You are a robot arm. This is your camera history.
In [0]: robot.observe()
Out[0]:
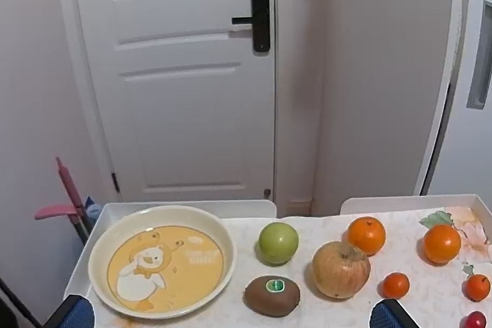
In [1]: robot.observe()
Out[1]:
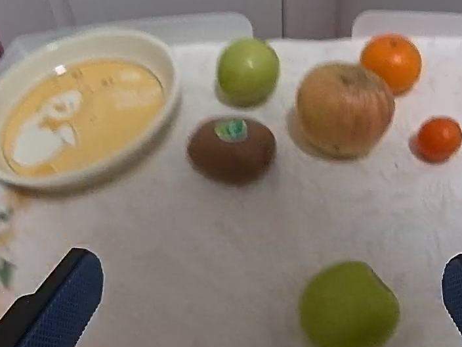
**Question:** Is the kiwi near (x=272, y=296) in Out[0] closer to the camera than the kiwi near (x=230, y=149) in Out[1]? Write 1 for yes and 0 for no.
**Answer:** 0

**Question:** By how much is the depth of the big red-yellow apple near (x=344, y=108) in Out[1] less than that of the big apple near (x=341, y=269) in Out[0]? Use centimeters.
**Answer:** 8.8 centimeters.

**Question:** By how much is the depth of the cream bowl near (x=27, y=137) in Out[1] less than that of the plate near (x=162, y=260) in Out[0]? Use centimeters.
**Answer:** 12.7 centimeters.

